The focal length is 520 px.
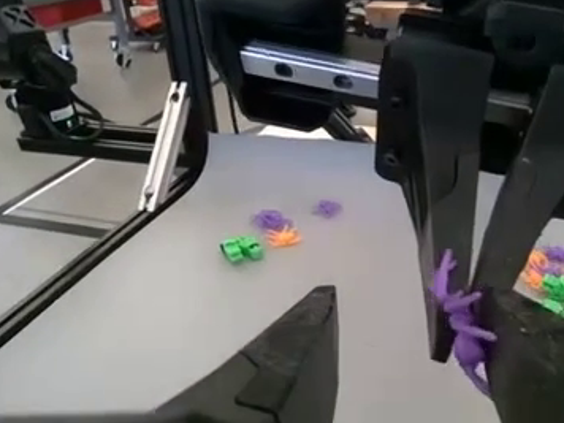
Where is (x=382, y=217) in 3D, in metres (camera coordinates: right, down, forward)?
(0.103, 0.006, 0.514)

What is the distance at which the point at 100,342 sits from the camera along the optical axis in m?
0.40

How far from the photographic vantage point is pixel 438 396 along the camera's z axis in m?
0.32

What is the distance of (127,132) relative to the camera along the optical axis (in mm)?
728

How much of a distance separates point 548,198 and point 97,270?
42.7 centimetres

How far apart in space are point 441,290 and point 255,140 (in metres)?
0.52

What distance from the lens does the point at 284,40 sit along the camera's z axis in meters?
0.17

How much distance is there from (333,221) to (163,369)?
0.23m

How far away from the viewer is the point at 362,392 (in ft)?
1.07

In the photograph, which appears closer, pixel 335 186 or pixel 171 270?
pixel 171 270

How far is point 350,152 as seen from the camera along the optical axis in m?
0.62

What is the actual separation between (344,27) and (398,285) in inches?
11.37

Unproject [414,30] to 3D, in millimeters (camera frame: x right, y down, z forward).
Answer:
(38, -52, 146)

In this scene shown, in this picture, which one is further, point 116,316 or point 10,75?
point 10,75

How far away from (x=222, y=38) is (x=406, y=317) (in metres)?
0.28

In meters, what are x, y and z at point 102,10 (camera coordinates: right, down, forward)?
(-1.249, -1.423, 3.881)

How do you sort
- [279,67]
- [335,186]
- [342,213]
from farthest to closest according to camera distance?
[335,186]
[342,213]
[279,67]

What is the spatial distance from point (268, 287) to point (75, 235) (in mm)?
1989

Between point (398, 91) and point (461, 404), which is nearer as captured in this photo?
point (398, 91)

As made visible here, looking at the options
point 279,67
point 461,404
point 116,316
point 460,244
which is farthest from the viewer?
point 116,316

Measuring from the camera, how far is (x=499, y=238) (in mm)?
120

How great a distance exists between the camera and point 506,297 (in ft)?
0.30

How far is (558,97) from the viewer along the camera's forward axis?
4.87 inches
